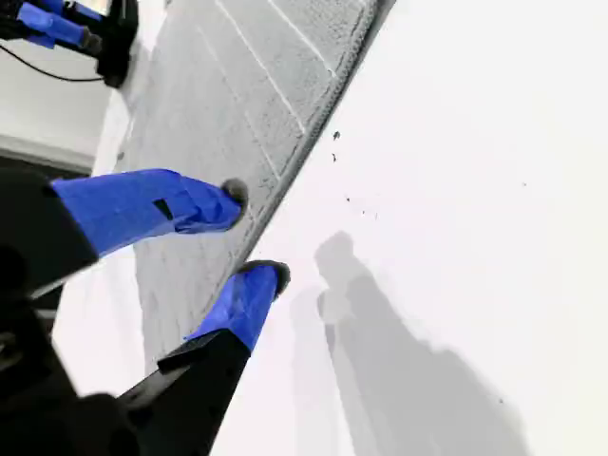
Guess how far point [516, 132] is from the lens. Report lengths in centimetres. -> 10.8 centimetres
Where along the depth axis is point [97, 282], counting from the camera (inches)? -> 20.5 inches
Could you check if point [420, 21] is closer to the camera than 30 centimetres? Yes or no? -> yes
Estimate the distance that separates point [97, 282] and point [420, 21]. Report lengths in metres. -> 0.498 metres
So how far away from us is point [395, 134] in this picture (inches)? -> 5.6 inches
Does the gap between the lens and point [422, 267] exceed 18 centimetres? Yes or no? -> no
